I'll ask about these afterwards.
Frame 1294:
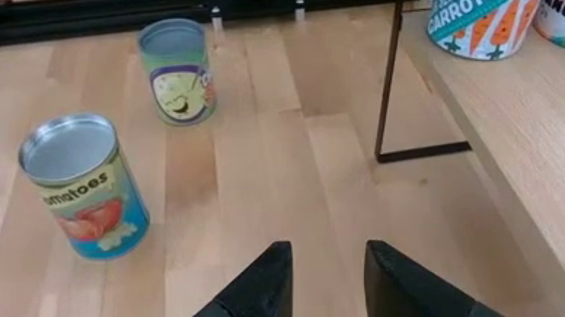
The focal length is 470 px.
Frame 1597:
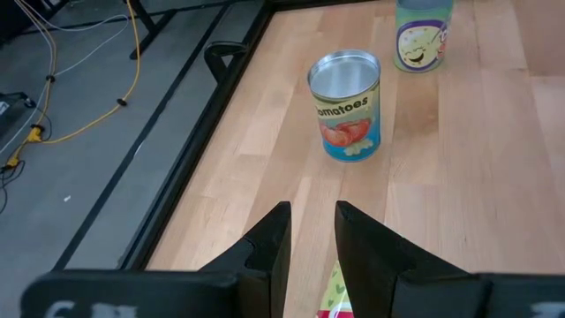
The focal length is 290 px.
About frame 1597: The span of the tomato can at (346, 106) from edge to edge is 2.5 in.
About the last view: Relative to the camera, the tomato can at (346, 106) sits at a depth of 10.1 in.
